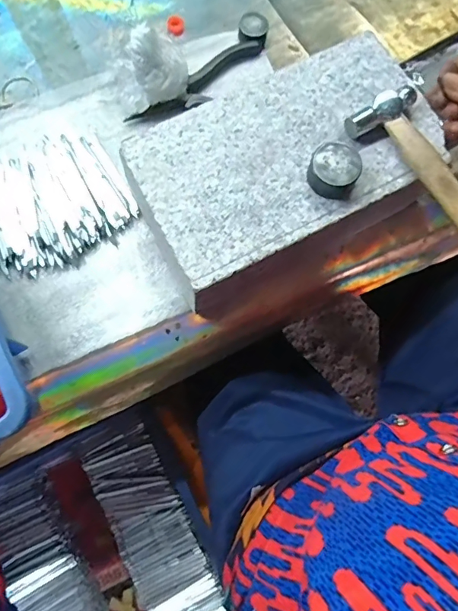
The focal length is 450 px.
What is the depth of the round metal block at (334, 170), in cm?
34.6
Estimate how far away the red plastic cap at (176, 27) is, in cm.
48.2
